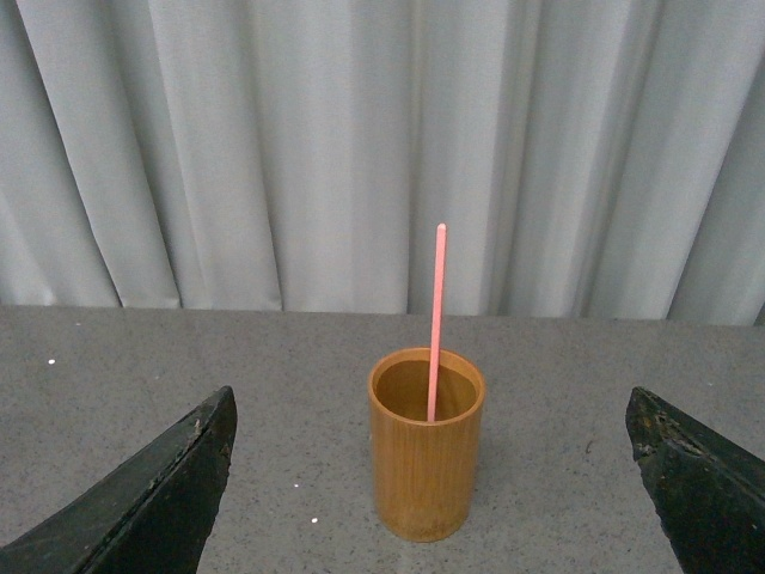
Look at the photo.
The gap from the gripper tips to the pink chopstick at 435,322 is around 26.2 cm.
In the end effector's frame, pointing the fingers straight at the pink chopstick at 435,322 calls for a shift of 3.1 cm right and 13.0 cm down.
